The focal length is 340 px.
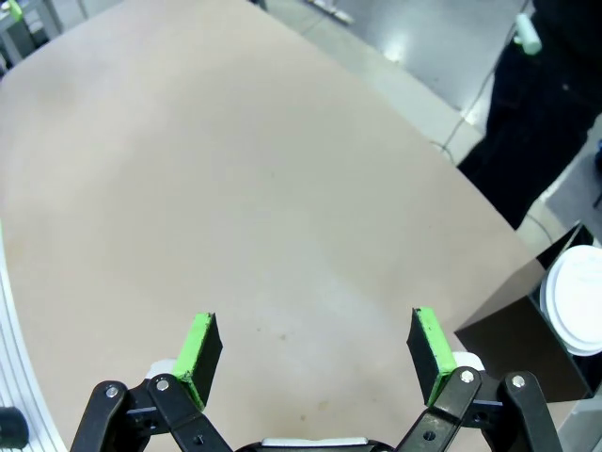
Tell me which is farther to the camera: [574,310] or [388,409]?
[388,409]

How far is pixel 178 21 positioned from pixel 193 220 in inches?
19.88

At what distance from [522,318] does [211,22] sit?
712mm

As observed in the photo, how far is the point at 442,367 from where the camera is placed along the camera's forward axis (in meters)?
0.096

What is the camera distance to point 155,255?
372mm

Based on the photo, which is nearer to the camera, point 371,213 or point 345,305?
point 345,305

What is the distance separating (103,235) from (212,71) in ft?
1.043

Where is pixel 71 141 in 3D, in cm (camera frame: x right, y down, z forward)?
(-37.7, -14.8, 45.8)

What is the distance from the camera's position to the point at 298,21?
2048 millimetres

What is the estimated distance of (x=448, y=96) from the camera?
1683mm

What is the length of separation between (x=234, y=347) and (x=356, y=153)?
0.915 feet

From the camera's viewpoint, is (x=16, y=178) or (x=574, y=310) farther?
(x=16, y=178)

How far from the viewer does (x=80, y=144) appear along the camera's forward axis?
453 millimetres

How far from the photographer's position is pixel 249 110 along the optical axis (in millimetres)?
469

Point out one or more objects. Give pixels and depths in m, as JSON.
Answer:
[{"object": "white lidded cup", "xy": [576, 299], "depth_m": 0.194}, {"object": "black box", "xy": [522, 339], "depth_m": 0.230}]

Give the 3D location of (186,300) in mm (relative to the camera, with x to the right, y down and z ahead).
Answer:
(-123, 73, 349)

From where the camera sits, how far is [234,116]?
1.523ft

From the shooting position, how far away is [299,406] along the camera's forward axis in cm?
30.3
